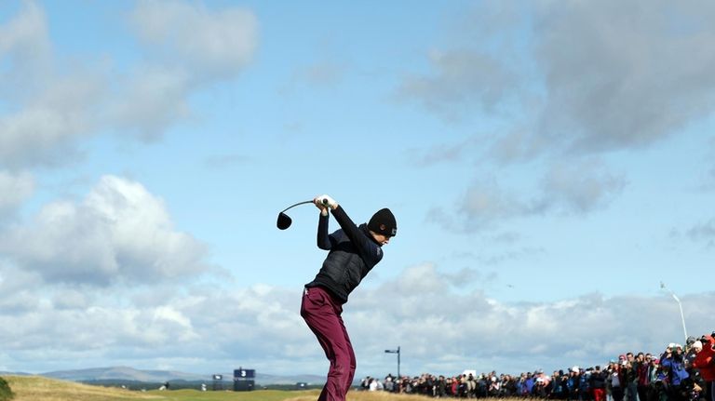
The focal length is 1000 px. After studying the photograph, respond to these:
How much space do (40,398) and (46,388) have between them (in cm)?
1771

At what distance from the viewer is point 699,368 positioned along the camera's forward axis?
26938 mm

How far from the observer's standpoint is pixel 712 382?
26.8 metres

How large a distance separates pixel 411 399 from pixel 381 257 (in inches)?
1812

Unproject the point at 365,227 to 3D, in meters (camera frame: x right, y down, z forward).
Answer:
(0.09, 0.31, 11.66)

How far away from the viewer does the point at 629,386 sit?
38500 mm

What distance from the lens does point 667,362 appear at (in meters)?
33.3

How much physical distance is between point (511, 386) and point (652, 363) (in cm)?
2224

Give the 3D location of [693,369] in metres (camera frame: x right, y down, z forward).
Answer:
(10.86, 5.48, 32.38)

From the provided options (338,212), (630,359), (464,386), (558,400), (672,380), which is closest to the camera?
(338,212)

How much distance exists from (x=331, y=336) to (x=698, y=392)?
2202 centimetres

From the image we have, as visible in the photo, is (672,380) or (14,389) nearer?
(672,380)

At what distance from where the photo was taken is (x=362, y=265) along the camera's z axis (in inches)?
450

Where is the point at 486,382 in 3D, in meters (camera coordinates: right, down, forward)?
(8.02, 11.35, 62.25)

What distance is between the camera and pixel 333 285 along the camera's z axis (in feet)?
37.2

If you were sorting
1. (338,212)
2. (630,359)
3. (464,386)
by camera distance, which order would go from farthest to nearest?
(464,386)
(630,359)
(338,212)

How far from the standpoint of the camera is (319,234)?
37.6 feet

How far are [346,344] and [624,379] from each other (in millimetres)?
30432

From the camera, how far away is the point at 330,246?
453 inches

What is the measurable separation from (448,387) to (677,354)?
3659cm

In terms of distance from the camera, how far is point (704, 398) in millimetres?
30406

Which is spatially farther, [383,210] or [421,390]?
[421,390]

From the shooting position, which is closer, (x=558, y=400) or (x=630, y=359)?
(x=630, y=359)
